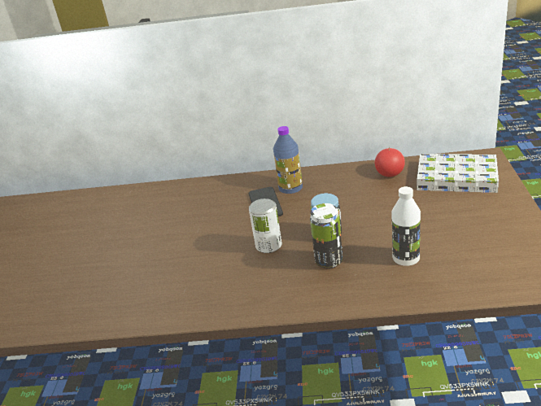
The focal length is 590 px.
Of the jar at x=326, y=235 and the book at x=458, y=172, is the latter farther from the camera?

Yep.

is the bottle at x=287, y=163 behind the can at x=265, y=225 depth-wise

Yep.

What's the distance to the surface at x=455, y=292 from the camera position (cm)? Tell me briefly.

Roughly 124cm from the viewpoint.

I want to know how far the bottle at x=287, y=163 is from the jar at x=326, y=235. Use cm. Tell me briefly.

approx 36cm

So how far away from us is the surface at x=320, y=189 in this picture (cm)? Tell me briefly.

About 165cm.

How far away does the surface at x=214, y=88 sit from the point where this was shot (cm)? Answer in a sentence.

Its depth is about 173cm.

